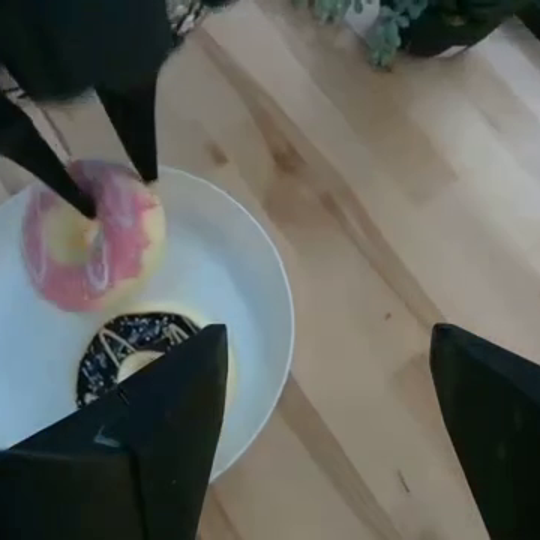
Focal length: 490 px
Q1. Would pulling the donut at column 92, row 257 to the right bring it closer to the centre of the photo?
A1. Yes

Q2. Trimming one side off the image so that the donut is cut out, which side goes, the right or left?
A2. Left

